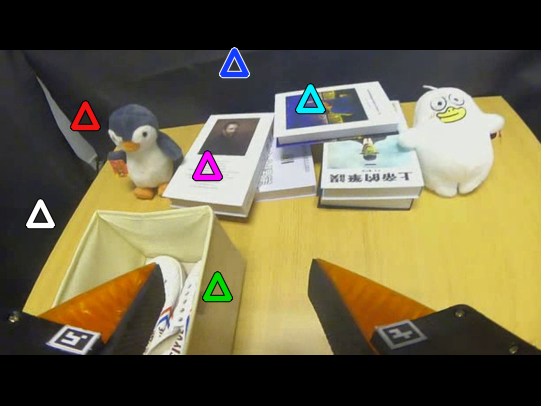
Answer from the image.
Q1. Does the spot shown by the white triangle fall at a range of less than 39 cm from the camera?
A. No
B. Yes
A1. A.

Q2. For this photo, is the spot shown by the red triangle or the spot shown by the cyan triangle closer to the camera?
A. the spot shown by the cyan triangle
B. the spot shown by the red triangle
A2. A.

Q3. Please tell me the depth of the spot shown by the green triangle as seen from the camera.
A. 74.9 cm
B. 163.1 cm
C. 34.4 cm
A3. C.

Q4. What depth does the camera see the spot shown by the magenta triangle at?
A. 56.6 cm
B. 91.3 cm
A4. A.

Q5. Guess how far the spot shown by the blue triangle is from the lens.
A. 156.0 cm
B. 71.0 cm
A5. B.

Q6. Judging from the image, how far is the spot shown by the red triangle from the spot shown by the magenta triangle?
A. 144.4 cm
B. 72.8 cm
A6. B.

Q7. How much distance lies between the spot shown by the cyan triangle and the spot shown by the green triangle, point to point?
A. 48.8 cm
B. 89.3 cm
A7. A.

